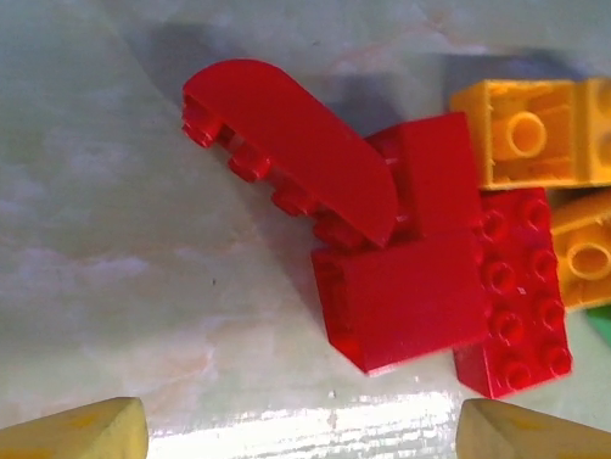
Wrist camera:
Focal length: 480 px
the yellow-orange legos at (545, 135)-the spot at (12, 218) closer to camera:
The spot at (12, 218).
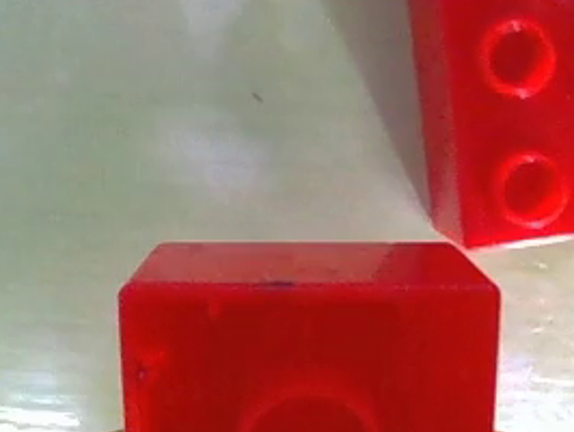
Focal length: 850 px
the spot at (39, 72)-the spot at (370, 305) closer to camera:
The spot at (370, 305).
